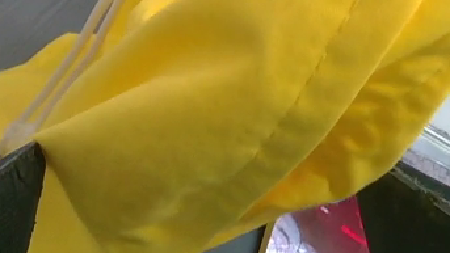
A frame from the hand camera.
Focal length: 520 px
- Tell me the distance from the viewpoint to the shorts at (319, 33). Use a full sentence.
- From the lens, the shorts at (319, 33) is about 91 millimetres away.
- Is the shorts at (319, 33) left or right of the robot hand? Use a full sentence.
- Measured against the claw, the shorts at (319, 33) lies right.
